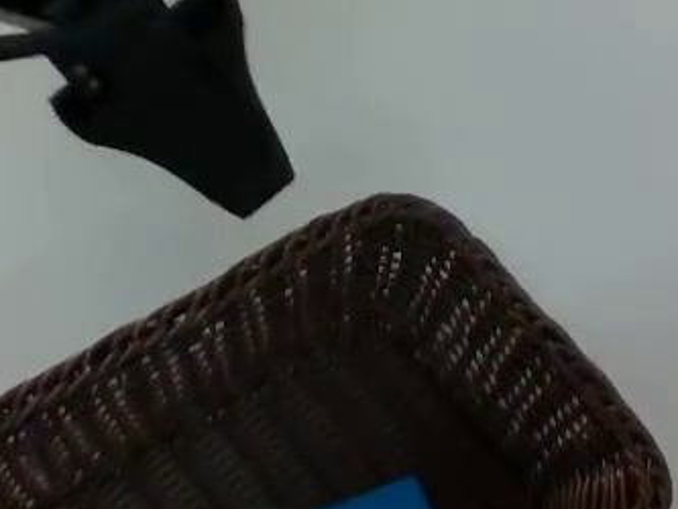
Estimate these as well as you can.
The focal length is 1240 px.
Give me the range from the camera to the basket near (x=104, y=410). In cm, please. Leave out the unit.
53.2
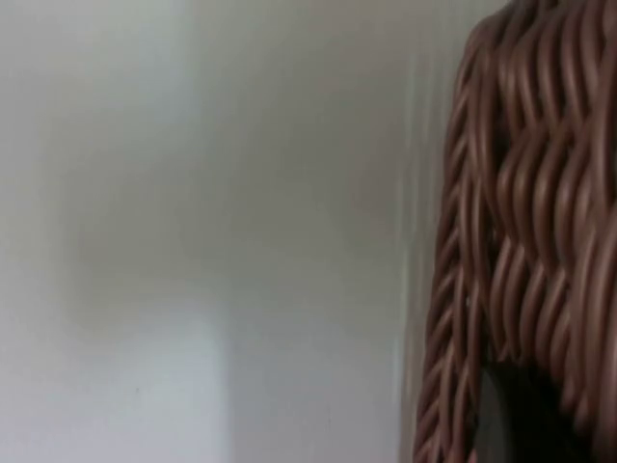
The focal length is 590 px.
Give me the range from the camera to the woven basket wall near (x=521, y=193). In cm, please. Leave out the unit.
11.0
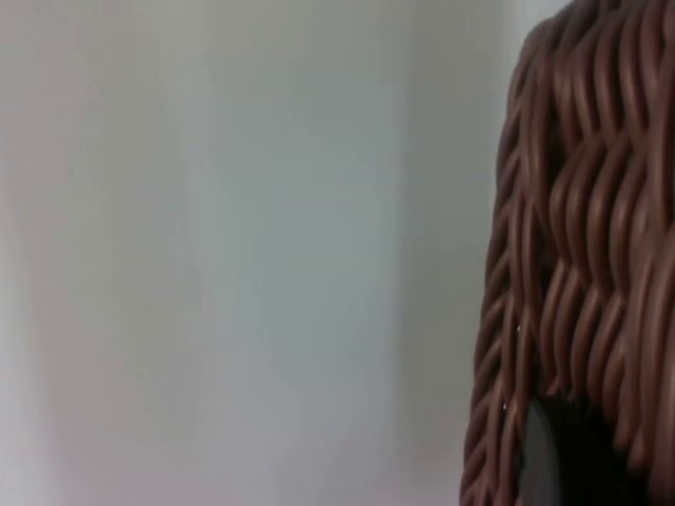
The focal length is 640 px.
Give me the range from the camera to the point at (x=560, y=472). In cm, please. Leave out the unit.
10.8
